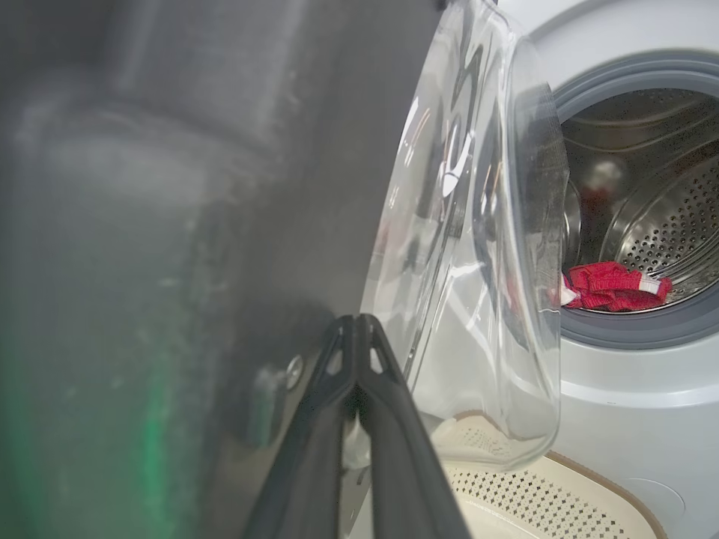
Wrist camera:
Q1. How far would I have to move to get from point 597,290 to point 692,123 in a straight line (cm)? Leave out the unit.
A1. 35.6

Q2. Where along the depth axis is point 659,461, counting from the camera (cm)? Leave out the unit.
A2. 47.0

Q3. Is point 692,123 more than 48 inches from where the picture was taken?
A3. No.

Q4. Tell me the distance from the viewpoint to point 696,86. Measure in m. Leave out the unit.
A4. 0.342

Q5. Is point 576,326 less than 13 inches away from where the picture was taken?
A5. No.

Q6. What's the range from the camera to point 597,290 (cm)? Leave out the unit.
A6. 51.7

